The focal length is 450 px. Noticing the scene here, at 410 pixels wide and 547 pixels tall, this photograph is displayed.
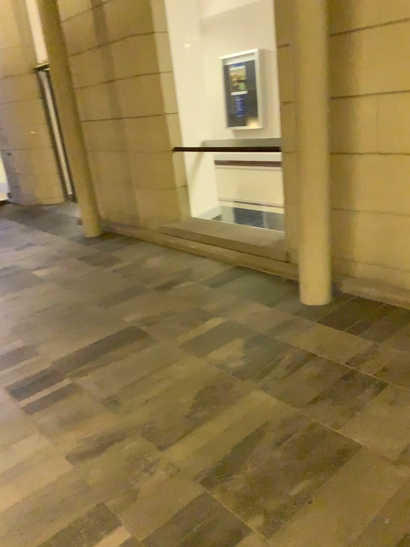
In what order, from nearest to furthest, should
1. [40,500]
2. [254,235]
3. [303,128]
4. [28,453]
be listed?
[40,500] < [28,453] < [303,128] < [254,235]

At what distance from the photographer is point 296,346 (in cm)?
267

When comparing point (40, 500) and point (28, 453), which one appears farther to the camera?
point (28, 453)

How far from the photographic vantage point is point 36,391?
253 centimetres

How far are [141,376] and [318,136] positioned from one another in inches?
69.3

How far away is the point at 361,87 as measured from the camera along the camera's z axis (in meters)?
3.01

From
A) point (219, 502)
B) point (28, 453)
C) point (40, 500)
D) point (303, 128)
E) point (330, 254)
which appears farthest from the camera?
point (330, 254)

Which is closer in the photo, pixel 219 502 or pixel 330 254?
pixel 219 502

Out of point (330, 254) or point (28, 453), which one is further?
point (330, 254)

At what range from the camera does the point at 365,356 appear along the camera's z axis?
2.47 m

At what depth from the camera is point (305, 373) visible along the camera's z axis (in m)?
2.39

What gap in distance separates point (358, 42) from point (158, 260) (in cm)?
251

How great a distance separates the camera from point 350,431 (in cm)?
195

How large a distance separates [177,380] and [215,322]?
0.68m

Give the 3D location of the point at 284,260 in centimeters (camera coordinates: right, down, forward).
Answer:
(68, -6, 386)

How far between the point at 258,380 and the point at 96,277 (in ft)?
7.35

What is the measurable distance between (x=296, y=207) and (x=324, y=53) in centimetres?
97

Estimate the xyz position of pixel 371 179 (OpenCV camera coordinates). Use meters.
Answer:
(1.16, -0.61, 3.15)

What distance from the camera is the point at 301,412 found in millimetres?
2105

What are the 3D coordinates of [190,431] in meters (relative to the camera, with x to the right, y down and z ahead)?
(-0.06, 0.75, 2.07)

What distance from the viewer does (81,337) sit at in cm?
308

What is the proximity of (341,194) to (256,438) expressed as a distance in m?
2.04

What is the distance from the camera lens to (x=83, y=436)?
213 cm
